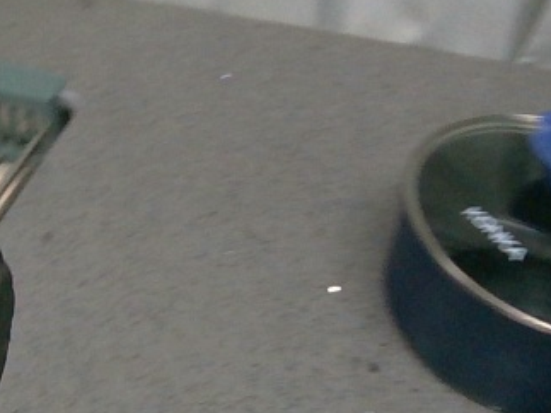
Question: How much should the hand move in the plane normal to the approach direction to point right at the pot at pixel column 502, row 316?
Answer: Right by 4.8 inches / down by 6.4 inches

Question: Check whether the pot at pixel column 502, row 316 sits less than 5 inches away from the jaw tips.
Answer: No

